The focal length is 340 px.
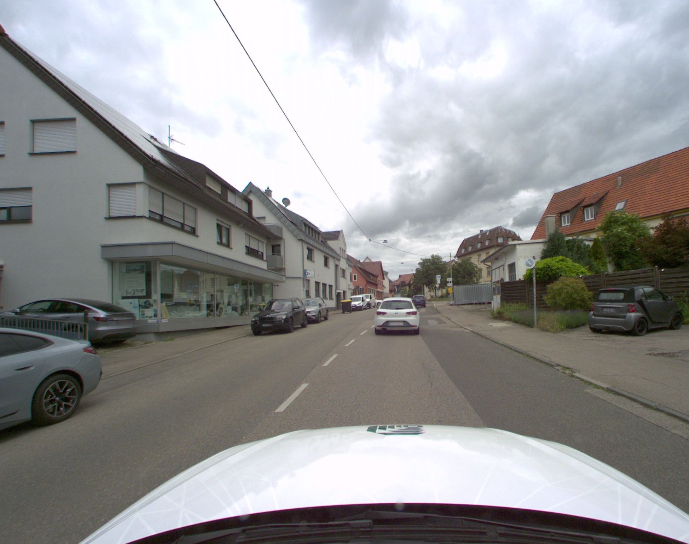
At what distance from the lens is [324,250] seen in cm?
3932

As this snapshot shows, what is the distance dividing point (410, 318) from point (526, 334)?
4021 mm

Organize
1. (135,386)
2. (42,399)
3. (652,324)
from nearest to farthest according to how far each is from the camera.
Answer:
(42,399), (135,386), (652,324)

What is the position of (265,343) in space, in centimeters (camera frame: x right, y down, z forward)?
(-272, 255, 1257)

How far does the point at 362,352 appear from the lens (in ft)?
29.4

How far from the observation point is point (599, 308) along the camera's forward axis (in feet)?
33.1

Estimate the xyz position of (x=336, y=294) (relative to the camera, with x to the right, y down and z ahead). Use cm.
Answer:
(-71, 296, 4384)

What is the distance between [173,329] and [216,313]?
3537 millimetres

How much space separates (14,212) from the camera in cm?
1893

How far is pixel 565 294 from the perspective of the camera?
1270cm

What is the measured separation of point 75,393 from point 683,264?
17.0m

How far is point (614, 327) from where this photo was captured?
9526 mm

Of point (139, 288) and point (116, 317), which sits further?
point (139, 288)

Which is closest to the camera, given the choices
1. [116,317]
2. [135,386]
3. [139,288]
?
[135,386]

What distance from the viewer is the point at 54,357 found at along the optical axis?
5354 millimetres

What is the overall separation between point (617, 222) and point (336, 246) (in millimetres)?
32165

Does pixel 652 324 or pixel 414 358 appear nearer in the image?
pixel 414 358

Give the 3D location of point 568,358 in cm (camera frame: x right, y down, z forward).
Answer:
(499, 188, 691)

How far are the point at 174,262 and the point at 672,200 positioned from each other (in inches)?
1352

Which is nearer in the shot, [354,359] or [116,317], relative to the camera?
[354,359]

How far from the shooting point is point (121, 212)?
15.5 meters

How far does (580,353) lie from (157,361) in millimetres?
11318

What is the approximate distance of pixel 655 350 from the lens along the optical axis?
7023 mm
